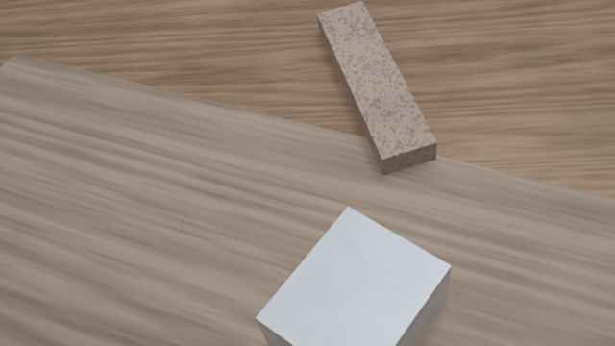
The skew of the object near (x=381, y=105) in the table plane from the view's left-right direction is 74 degrees.
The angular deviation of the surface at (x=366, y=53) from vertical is 90 degrees.
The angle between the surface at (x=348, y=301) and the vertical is 90 degrees.
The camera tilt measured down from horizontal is 54 degrees.
